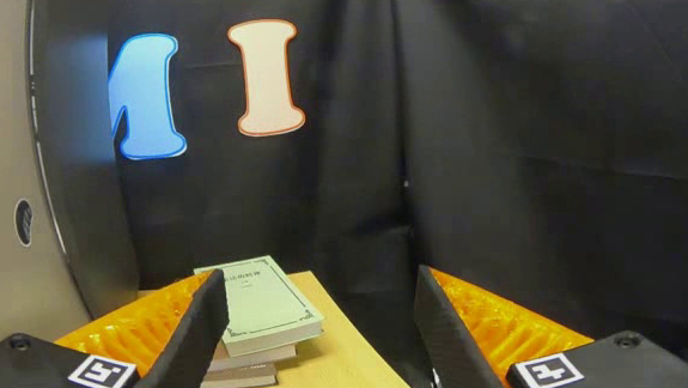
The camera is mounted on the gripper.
Prompt: Give me the range from the camera to pixel 515,246. Use meters.
Response: ~0.716 m.

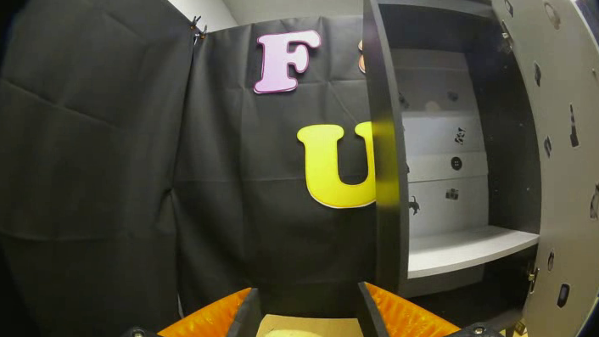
Prompt: Give me the range from the camera to pixel 197,109. Use meters.
Response: ~1.030 m.

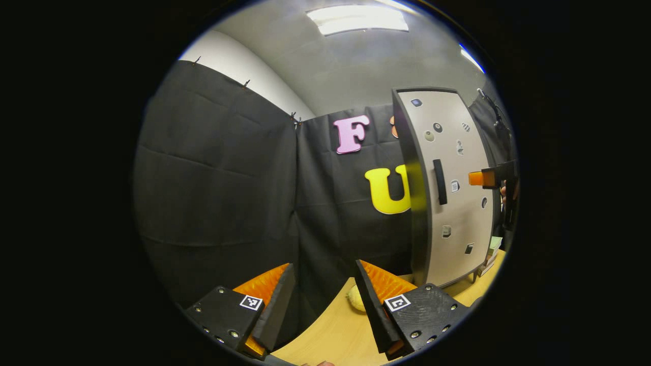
Prompt: Give me the range from the camera to pixel 269,296. Use meters.
Response: ~0.075 m.

